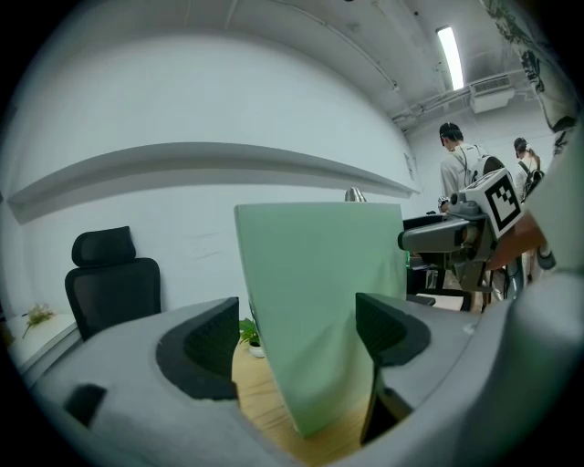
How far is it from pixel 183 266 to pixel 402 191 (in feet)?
9.71

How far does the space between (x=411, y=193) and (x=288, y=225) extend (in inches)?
129.63

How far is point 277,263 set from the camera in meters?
0.08

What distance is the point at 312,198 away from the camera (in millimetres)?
954

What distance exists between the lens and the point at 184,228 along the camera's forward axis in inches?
21.99

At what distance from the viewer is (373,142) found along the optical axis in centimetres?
128.4

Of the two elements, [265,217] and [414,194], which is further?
[414,194]

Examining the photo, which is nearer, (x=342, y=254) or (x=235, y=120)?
(x=342, y=254)

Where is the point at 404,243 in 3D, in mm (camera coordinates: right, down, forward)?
(133, 15, 140)

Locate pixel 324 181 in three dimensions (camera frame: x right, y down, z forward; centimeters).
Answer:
(23.1, -39.2, 102.3)

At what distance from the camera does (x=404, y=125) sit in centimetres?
207.3

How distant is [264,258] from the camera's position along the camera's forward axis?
7.4 centimetres

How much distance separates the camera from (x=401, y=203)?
1.88 metres

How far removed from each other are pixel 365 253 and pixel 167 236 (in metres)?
0.77

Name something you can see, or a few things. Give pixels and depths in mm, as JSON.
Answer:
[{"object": "block", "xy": [319, 300], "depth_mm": 84}]

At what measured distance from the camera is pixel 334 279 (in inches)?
3.54

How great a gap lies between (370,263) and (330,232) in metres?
0.05
